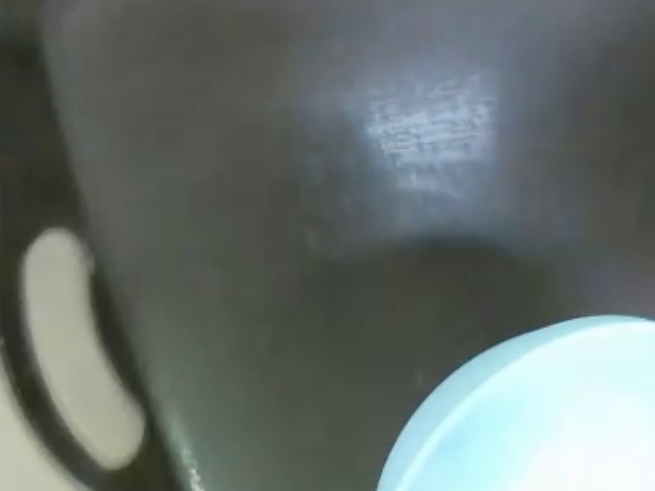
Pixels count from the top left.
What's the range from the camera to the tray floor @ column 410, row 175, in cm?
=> 20 cm or so.
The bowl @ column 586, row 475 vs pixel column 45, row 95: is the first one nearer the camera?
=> yes
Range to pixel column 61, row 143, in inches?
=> The depth is 7 in.
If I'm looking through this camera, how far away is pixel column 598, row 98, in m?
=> Roughly 0.20 m.
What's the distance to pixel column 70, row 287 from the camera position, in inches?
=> Pixel column 70, row 287 sits about 8 in away.
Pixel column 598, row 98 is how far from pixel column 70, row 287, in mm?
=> Straight line: 186 mm.
